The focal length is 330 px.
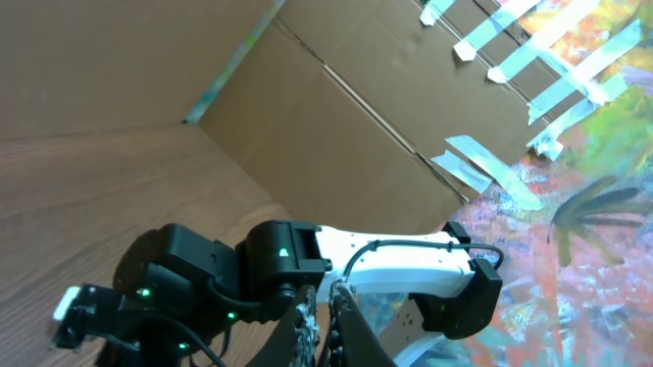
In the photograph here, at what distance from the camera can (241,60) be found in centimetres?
106.9

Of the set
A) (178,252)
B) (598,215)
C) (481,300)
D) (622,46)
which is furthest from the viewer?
(598,215)

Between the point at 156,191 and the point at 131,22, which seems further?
the point at 156,191

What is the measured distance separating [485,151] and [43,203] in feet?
3.427

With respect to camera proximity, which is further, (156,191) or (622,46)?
(622,46)

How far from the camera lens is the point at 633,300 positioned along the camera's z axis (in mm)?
990

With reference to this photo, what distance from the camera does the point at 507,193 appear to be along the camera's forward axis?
0.992 metres

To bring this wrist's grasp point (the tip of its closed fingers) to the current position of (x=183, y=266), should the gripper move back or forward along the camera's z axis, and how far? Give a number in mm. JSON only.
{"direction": "forward", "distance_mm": 180}

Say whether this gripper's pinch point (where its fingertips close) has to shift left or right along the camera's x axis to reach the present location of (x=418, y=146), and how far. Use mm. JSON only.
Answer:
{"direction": "right", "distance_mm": 278}

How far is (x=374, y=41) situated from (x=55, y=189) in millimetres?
847

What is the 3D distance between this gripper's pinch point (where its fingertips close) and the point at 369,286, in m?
0.275

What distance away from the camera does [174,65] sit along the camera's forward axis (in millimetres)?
844

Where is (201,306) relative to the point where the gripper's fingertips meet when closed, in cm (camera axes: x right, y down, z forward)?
(-11.4, 7.8, 20.6)

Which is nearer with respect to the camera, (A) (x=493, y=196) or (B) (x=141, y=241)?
(B) (x=141, y=241)

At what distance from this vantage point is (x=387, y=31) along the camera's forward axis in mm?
950

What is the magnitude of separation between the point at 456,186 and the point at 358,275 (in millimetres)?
766

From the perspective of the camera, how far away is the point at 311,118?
105.9 cm

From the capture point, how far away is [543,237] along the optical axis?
1000mm

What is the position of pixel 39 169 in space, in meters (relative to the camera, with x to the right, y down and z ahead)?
(-0.535, -0.027, 0.609)

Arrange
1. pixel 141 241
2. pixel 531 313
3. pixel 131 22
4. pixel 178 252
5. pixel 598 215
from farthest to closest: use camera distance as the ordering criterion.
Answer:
pixel 531 313 > pixel 598 215 > pixel 131 22 > pixel 141 241 > pixel 178 252

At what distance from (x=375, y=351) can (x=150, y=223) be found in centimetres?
74.8

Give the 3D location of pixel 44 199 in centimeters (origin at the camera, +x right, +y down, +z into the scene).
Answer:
(-49.6, 2.7, 57.5)

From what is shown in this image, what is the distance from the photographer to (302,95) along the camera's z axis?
1.049 meters

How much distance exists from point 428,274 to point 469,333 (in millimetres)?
118

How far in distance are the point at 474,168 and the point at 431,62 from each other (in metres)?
0.337

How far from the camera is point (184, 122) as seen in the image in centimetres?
109.8

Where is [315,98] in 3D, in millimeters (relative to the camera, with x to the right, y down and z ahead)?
(-37, -269, 1041)
